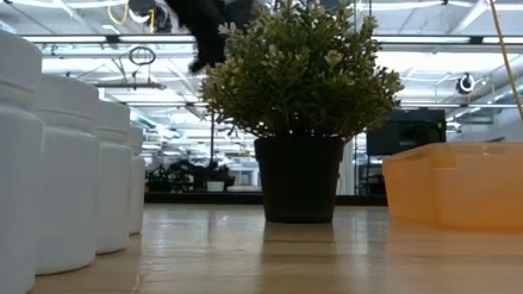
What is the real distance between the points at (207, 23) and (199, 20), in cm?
1.1
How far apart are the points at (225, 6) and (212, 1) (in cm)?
1.9
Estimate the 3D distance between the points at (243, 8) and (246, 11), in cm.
0.4
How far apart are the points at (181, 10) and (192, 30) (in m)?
0.029
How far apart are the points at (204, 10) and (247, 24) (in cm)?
8.5
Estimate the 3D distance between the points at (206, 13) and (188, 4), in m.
0.026
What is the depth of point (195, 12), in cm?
52.2
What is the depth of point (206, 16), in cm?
52.7
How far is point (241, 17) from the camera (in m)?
0.477
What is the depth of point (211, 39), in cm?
52.8
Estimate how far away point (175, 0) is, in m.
0.521
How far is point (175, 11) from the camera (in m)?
0.532
